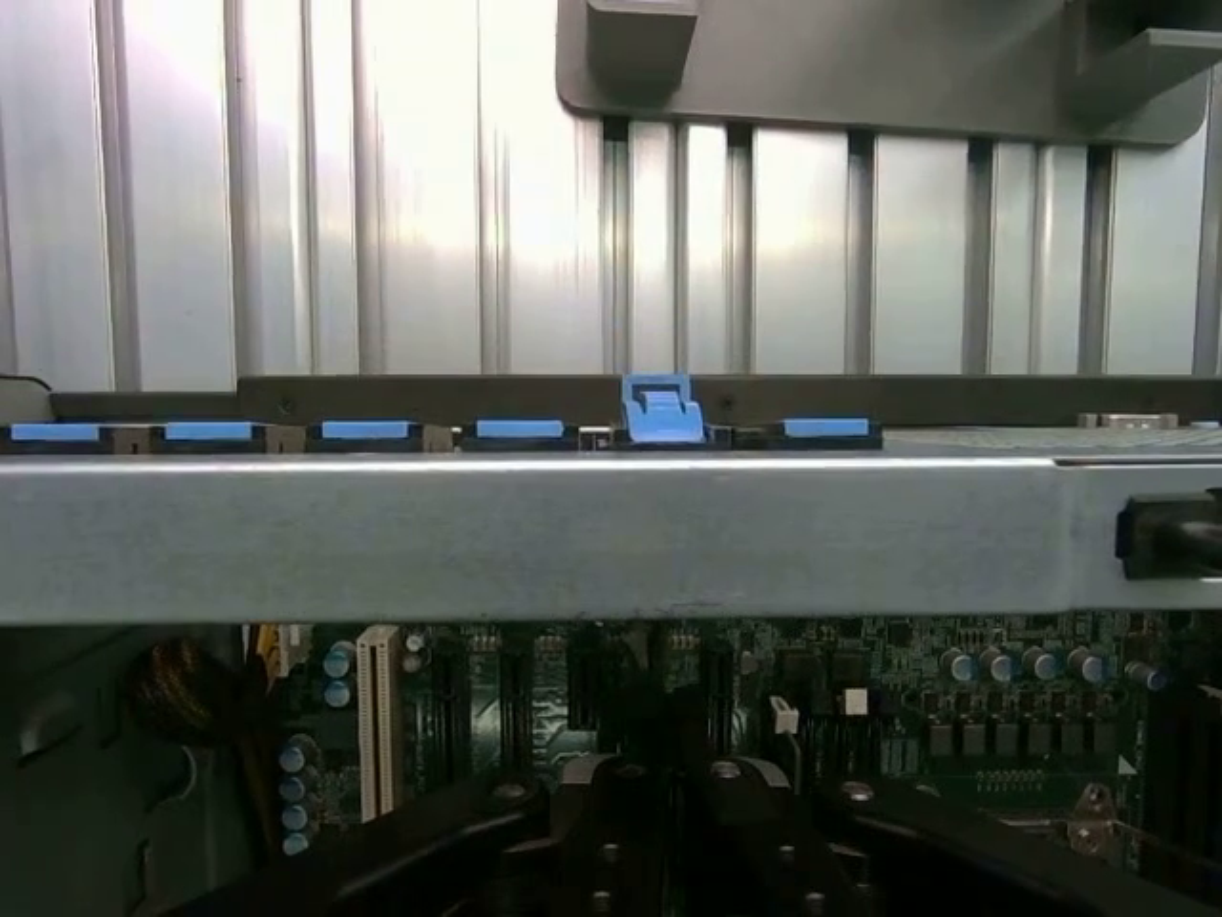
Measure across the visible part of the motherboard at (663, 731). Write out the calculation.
Physical span ≈ 27.3 cm
Edges: (279, 726), (1144, 738)
Span in the image = √((1144 − 279)² + (738 − 726)²) = 865 px
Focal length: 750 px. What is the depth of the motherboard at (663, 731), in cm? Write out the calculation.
Depth = focal length × physical span ÷ span in the image = 750 × 27.3 ÷ 865 = 23.7 cm
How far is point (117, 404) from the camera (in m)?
0.236
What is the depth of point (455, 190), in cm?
23.8
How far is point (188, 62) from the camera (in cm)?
23.2
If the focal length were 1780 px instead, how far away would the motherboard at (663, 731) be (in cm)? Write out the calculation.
Depth = focal length × physical span ÷ span in the image = 1780 × 27.3 ÷ 865 = 56.2 cm
